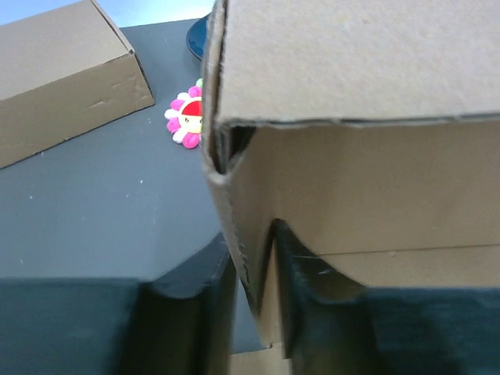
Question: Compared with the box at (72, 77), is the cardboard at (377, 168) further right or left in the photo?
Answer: right

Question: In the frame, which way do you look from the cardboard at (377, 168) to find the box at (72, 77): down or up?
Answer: up

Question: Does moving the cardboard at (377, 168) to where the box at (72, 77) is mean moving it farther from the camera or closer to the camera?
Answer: farther

